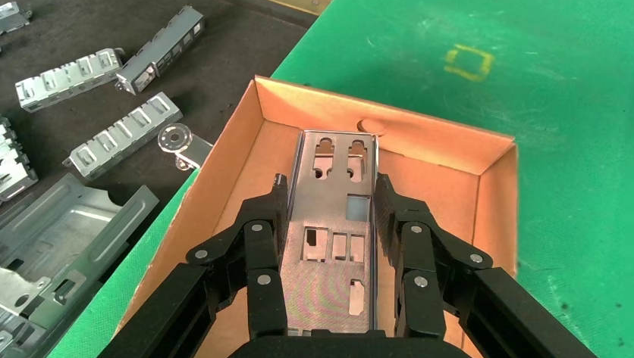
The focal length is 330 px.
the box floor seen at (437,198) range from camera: 24 centimetres.
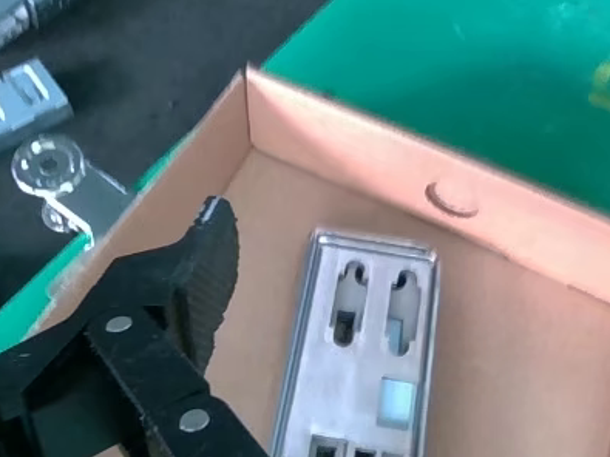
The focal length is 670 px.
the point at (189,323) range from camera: 13 centimetres.
